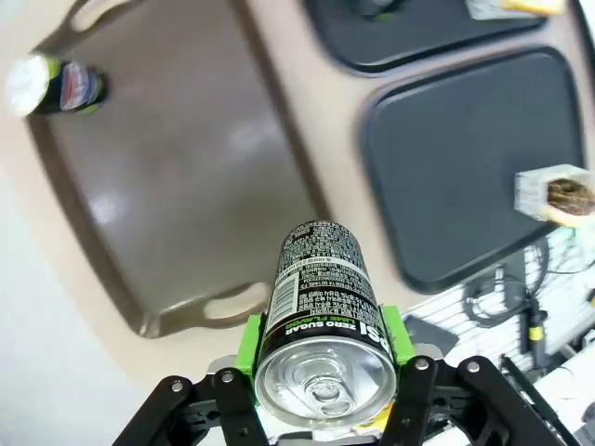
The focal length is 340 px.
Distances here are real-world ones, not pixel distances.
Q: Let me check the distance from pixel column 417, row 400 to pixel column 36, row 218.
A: Estimated: 474mm.
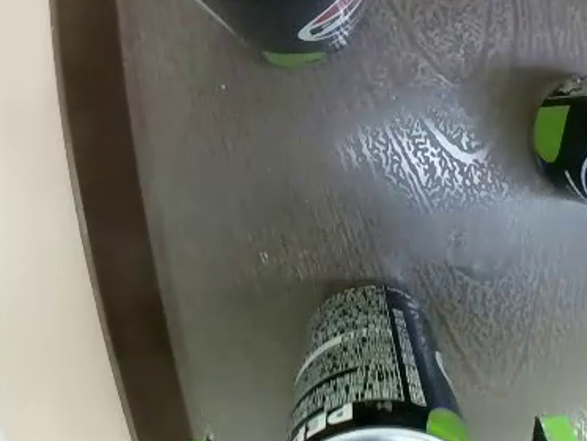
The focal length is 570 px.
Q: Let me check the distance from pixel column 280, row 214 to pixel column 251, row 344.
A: Estimated: 58mm.
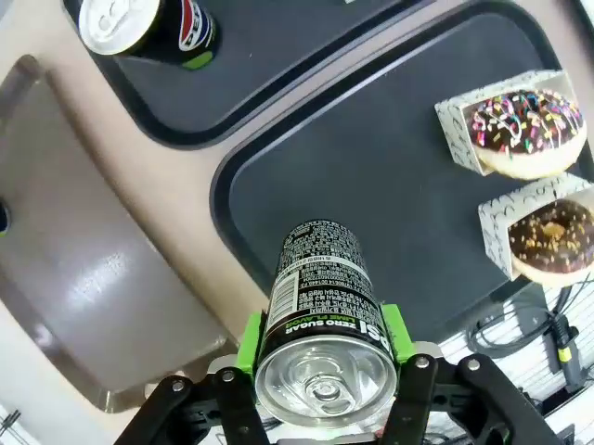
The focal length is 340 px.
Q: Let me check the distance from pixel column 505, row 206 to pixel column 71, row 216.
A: Estimated: 418mm.
